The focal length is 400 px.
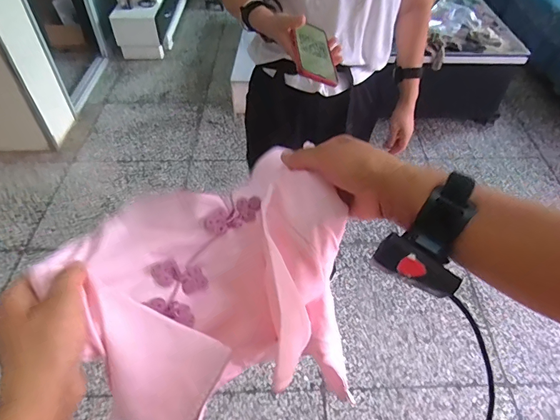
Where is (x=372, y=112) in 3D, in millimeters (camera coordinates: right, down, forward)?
(233, -245, 1010)

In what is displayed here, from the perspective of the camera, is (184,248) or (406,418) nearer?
(184,248)

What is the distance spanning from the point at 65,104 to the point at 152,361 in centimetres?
214.2

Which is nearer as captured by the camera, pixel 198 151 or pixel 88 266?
pixel 88 266

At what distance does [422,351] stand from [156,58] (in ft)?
7.654

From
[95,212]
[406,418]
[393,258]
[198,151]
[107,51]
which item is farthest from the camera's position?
[107,51]

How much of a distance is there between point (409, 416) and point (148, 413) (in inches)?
45.25

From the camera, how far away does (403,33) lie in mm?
908

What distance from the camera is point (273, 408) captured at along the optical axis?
1.258 meters

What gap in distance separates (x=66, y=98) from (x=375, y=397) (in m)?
2.036

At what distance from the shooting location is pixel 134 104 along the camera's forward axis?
7.690 feet

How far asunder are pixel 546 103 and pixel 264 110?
2.033 metres

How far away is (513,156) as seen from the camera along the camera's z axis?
208.0 centimetres

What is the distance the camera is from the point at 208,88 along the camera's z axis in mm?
2421

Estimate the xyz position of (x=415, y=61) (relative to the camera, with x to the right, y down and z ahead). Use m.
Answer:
(0.313, -0.345, 0.930)

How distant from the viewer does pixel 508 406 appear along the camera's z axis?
1269 mm

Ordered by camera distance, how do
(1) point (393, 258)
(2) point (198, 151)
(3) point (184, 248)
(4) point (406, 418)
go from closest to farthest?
1. (1) point (393, 258)
2. (3) point (184, 248)
3. (4) point (406, 418)
4. (2) point (198, 151)

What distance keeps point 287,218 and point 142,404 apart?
0.652 feet

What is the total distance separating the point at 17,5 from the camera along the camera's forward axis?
1712 mm

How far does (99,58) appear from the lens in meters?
2.517

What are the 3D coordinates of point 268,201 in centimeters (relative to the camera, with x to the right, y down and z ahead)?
(-1.1, -0.8, 38.2)

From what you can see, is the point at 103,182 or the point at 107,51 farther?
the point at 107,51

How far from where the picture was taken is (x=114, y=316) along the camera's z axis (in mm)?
321
